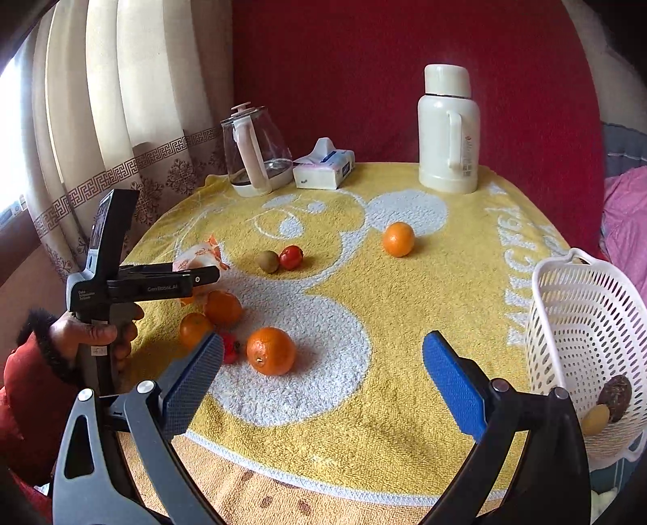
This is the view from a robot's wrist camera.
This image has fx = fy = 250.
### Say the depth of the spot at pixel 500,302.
about 0.205 m

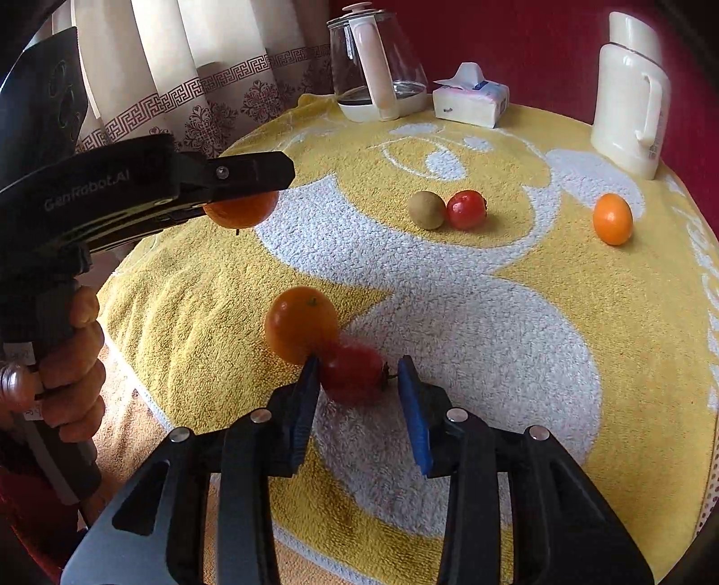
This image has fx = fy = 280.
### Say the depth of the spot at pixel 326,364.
about 0.117 m

